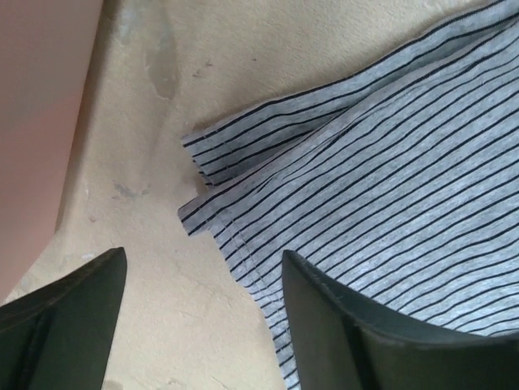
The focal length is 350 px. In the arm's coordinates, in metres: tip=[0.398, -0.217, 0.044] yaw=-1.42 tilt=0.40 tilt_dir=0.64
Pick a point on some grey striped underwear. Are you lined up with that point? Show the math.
Grey striped underwear: pixel (383, 172)
Going straight down, the gripper lands at: (215, 222)
Offset right in the picture ≈ 0.073 m
Offset up in the picture ≈ 0.031 m
Picture right, in the arm's axes = (cos(yaw), sin(yaw)) = (cos(-1.42), sin(-1.42)) = (0.150, -0.989)
Picture up, in the arm's axes = (-sin(yaw), cos(yaw)) = (0.989, 0.150)
Move = offset right * picture right + offset up * picture up = 0.073 * (0.150, -0.989) + 0.031 * (0.989, 0.150) = (0.042, -0.068) m
Goal = tip + move = (0.398, -0.217) + (0.042, -0.068) = (0.440, -0.285) m
Distance to move = sqrt(0.042^2 + (-0.068)^2) = 0.080 m
Lined up (within 0.02 m)? 0.080 >= 0.02, so no
